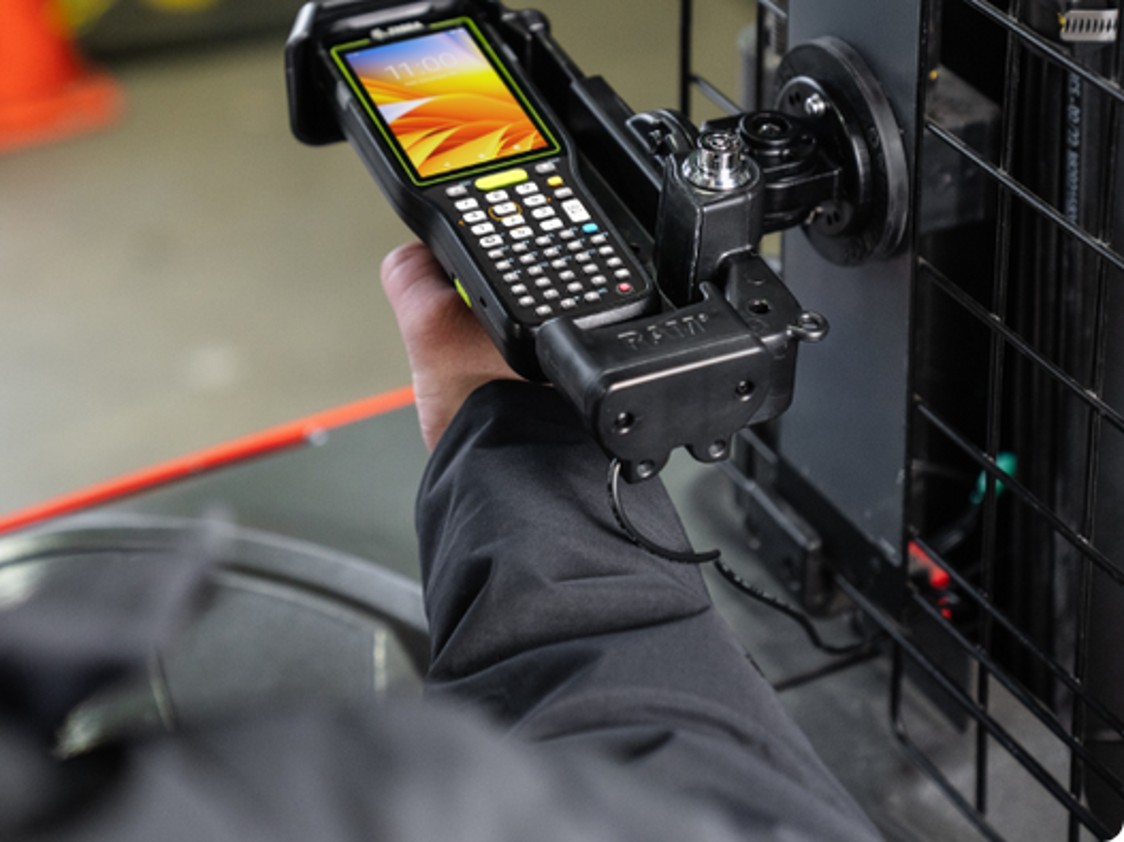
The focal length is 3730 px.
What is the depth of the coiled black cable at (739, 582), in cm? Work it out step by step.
Opposite edges: (609, 468), (875, 655)
Actual size ≈ 11.8 cm
Size in pixels = sqrt((875 - 609)^2 + (655 - 468)^2) = 325 px
Distance = focal length * actual size / size in pixels = 3730 * 11.8 / 325 = 135.4 cm
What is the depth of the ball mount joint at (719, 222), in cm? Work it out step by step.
Opposite edges: (856, 52), (590, 432)
Actual size ≈ 17.2 cm
Size in pixels = sqrt((856 - 590)^2 + (432 - 52)^2) = 464 px
Distance = focal length * actual size / size in pixels = 3730 * 17.2 / 464 = 138.3 cm
